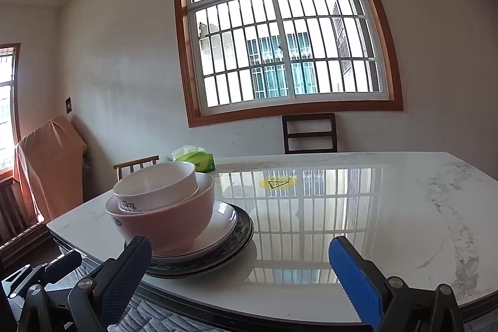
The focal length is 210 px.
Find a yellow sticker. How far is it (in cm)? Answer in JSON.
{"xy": [279, 182], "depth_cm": 53.1}
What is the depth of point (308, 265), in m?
0.23
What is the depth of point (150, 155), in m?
1.73
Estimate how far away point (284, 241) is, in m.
0.29
